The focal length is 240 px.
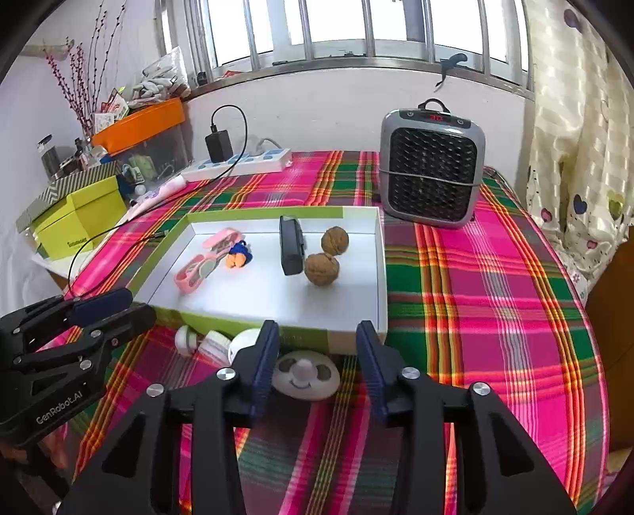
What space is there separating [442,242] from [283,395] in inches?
8.64

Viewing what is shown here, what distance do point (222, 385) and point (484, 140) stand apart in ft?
0.938

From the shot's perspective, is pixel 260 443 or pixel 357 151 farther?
pixel 357 151

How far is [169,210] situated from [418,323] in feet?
1.434

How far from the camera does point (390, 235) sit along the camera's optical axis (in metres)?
0.261

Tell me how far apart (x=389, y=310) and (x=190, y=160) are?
71.7cm

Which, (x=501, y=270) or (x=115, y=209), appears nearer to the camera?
(x=501, y=270)

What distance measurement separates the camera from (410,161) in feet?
0.734

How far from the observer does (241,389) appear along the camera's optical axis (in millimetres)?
74

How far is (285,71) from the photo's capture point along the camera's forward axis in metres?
0.434

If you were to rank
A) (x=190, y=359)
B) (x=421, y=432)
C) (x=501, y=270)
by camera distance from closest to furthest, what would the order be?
(x=421, y=432) → (x=190, y=359) → (x=501, y=270)

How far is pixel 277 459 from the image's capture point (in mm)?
117

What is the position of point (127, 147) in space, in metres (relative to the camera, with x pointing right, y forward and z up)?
(-0.453, 0.406, 0.285)

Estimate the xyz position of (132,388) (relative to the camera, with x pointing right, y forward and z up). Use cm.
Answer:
(-16.4, 15.1, -11.0)

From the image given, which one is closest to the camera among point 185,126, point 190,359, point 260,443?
point 260,443

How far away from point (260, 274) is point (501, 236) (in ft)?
0.974

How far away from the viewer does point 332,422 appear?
13.4cm

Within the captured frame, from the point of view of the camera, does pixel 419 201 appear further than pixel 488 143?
No

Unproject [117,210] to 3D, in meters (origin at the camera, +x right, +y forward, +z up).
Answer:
(-0.450, 0.409, 0.125)

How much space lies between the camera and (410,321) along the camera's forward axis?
18.2cm

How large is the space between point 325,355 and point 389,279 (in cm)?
9.6

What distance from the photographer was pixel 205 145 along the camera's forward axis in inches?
23.72

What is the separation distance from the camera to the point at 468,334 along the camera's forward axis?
0.536 feet
